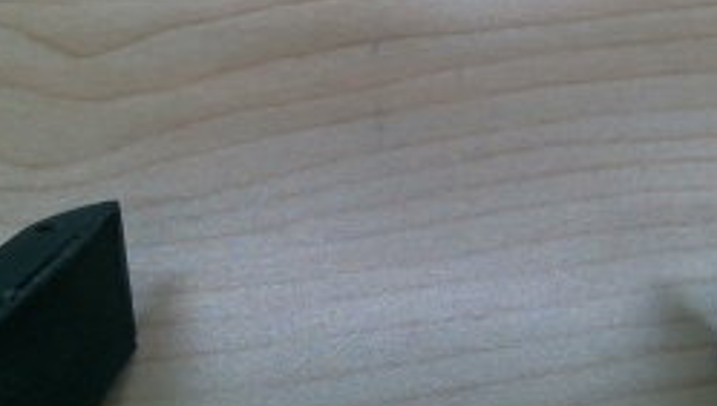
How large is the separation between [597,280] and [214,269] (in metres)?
0.07

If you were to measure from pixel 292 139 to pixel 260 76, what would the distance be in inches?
0.60

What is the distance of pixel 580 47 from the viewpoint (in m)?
0.12

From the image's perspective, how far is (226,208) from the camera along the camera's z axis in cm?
11.2

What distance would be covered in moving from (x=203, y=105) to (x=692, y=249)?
93mm

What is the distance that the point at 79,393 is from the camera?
3.05 inches

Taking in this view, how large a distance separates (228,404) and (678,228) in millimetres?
84

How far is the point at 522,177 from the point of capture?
0.379 ft

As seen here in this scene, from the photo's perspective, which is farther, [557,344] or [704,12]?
[704,12]

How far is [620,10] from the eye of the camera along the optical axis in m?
0.13

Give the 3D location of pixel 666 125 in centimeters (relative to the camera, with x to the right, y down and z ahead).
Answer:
(6.0, -1.5, 11.9)

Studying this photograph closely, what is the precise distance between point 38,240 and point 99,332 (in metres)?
0.01

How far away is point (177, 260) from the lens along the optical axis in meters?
0.11

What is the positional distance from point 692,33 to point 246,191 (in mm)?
94

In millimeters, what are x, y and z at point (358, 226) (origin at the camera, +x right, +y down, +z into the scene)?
(0, 4, 112)

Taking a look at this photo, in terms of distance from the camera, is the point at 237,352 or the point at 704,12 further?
the point at 704,12

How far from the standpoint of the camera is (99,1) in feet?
0.42

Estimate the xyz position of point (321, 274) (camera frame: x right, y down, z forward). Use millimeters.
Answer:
(-6, 12, 109)

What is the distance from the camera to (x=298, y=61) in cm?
12.3

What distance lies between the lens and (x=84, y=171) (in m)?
0.12
